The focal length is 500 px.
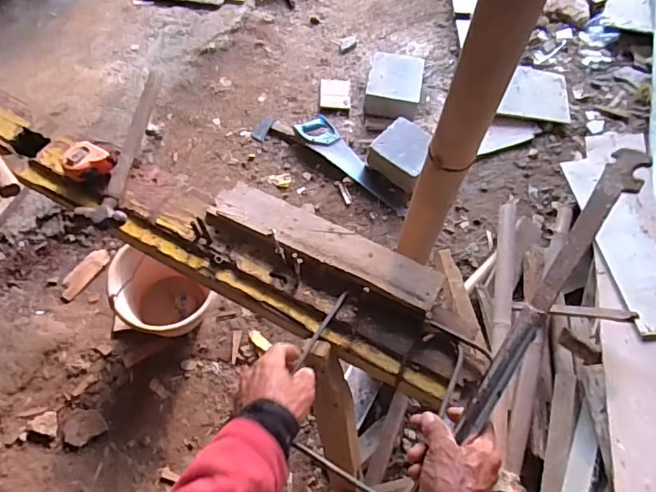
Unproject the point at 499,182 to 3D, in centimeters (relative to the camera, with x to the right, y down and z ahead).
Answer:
(64.3, -23.8, 187.7)

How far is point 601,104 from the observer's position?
2.164m

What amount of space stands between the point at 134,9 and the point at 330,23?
3.026 feet

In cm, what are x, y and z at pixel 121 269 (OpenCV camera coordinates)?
(-55.4, 6.4, 134.5)

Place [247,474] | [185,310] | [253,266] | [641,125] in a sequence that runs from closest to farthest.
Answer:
[247,474]
[253,266]
[185,310]
[641,125]

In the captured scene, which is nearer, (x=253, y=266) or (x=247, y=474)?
(x=247, y=474)

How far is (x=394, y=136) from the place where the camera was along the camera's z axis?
70.78 inches

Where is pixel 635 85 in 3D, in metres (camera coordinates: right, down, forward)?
(1.372, -0.715, 2.237)

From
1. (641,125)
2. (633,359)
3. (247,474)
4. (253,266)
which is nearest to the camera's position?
(247,474)

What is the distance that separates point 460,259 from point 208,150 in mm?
1024

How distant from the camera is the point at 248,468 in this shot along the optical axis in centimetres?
40.6

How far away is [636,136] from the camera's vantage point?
185.8 centimetres

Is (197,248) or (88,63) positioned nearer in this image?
(197,248)

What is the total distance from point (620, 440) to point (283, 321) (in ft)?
3.074

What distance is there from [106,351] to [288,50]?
1.535 m

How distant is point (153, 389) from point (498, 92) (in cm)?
126.2

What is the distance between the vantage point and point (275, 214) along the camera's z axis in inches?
27.52

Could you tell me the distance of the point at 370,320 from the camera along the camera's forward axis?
2.101 feet

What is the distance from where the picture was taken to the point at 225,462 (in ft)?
1.323

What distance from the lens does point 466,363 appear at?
605 mm

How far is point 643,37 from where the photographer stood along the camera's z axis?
235.4cm

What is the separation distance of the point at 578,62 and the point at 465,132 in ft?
7.016

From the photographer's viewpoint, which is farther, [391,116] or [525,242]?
[391,116]
